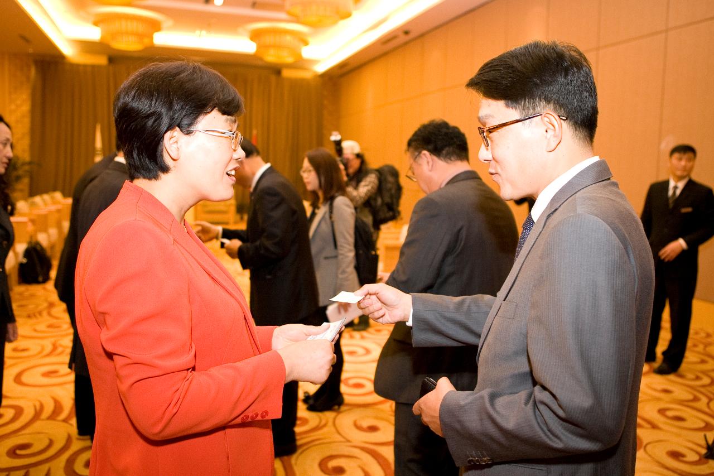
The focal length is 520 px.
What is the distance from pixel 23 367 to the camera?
4.07 metres

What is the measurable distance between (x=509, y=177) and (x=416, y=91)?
932 cm

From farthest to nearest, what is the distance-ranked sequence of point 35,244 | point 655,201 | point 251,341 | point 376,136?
point 376,136 → point 35,244 → point 655,201 → point 251,341

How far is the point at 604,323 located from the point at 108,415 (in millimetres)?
1040

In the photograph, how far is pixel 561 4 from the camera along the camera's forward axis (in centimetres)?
661

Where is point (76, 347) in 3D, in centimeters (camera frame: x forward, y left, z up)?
(269, 146, -57)

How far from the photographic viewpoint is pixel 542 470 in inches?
43.7

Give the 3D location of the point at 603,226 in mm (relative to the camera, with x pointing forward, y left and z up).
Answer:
(958, -455, 21)

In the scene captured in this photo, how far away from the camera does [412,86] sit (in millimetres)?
10258

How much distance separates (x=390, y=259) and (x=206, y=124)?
5377 mm

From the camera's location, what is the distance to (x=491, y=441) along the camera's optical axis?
109cm

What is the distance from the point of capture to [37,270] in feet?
21.7

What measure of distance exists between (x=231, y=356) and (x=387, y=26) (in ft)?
31.2

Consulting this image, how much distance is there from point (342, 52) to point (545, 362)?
11695 millimetres

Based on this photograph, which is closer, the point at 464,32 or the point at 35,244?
the point at 35,244

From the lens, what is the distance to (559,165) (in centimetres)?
116

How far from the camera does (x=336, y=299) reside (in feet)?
5.44

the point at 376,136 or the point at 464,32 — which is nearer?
the point at 464,32

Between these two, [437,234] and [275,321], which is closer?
[437,234]

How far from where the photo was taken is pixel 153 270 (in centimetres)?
102

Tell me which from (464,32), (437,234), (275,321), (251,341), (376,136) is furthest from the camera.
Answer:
(376,136)

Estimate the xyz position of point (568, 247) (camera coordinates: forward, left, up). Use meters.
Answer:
(0.97, -0.40, -0.02)

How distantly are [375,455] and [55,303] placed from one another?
4726mm
